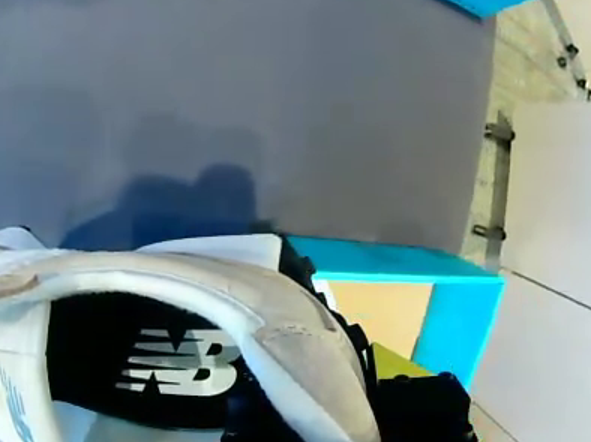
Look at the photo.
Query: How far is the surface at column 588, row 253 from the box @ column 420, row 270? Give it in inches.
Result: 43.6
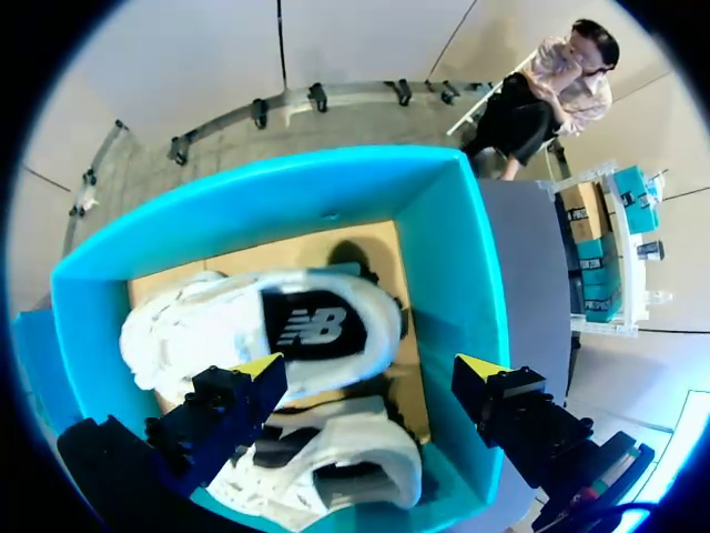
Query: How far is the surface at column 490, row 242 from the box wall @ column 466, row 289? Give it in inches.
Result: 1.4
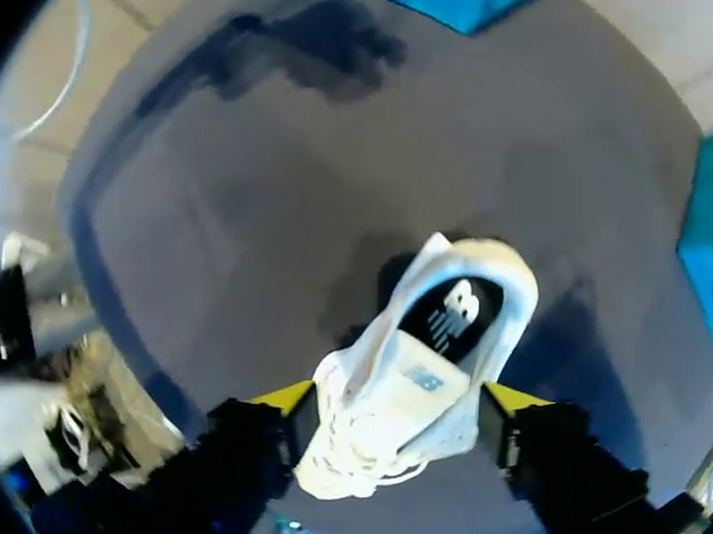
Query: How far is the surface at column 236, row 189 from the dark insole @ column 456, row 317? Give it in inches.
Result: 10.0
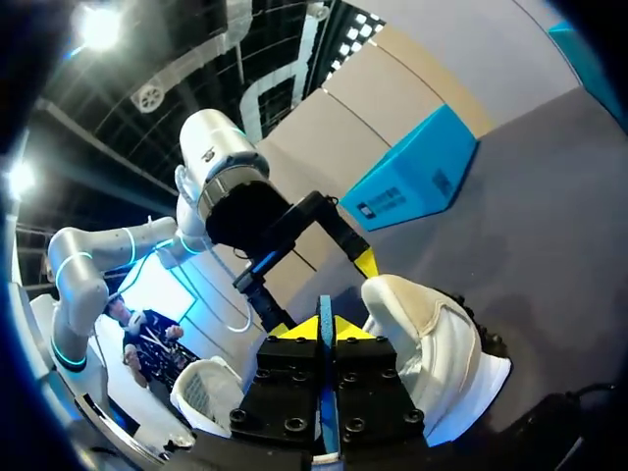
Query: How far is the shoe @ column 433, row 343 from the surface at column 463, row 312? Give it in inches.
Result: 1.2
